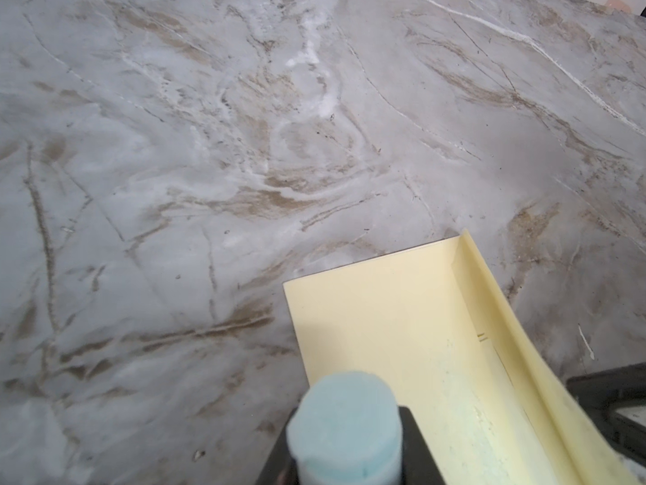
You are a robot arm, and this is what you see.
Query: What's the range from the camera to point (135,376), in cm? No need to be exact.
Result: Estimated at 13cm.
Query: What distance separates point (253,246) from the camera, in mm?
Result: Somewhere near 156mm.
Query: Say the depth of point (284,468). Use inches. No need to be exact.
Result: Approximately 3in.
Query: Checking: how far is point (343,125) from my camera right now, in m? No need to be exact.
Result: 0.20m, roughly.
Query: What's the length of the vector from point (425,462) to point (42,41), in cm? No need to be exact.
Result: They're about 27cm apart.
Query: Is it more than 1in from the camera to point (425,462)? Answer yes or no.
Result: Yes
